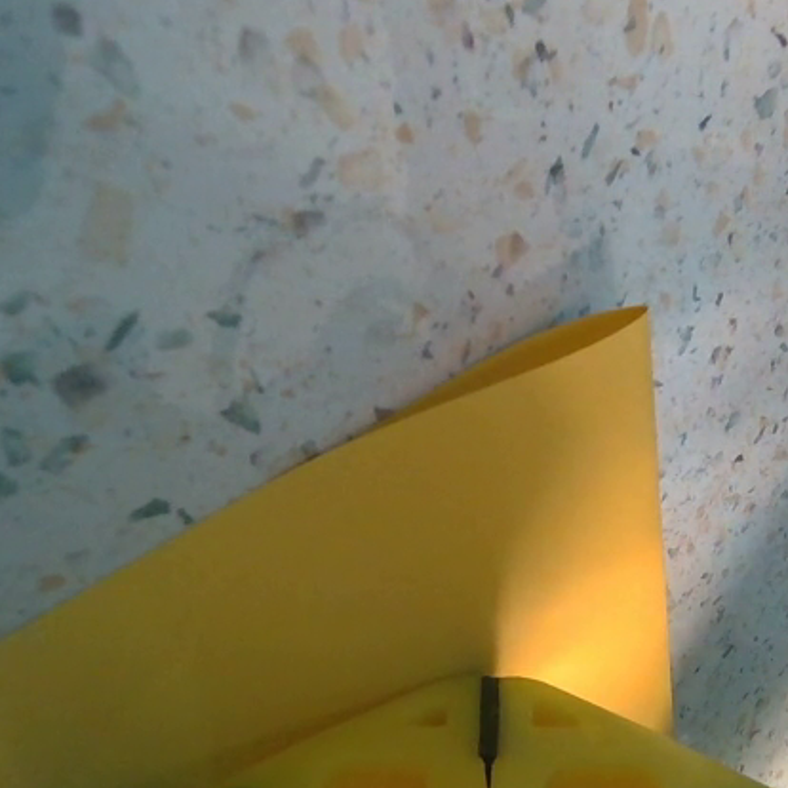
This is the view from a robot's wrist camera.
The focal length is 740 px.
Prompt: Current distance from fingertips to the paper at 482,533?
a) 1.1 in b) 1.6 in
Response: a

